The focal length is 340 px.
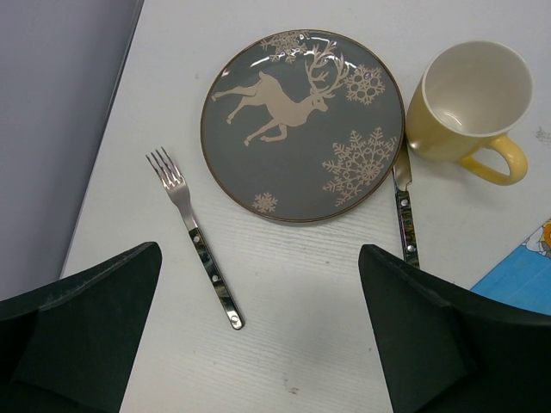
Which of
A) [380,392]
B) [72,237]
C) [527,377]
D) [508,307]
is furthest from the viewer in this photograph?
[72,237]

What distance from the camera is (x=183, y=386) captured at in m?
0.346

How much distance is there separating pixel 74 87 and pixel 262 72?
0.741 ft

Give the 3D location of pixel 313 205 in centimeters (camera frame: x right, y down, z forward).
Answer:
(4.2, -0.7, 34.1)

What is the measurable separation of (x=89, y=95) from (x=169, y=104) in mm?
108

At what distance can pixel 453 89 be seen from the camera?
302 mm

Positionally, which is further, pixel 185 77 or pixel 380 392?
pixel 185 77

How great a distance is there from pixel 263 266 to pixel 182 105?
21.4 centimetres

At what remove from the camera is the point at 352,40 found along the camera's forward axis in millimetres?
360

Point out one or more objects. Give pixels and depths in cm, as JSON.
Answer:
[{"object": "knife", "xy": [405, 219], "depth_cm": 33.3}, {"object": "fork", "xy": [196, 242], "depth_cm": 36.0}, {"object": "grey reindeer plate", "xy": [301, 125], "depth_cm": 36.6}, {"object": "yellow mug", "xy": [473, 98], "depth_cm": 29.6}]

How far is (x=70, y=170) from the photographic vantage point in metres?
0.407

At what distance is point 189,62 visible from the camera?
408 millimetres

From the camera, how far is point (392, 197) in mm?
345

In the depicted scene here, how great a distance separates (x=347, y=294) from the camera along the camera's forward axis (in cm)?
33.6

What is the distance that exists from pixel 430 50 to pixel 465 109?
0.305 feet

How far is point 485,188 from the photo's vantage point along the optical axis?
33.3 centimetres

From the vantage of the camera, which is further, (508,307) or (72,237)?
(72,237)

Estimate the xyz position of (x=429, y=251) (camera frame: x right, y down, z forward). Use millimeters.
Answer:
(155, 39, 331)
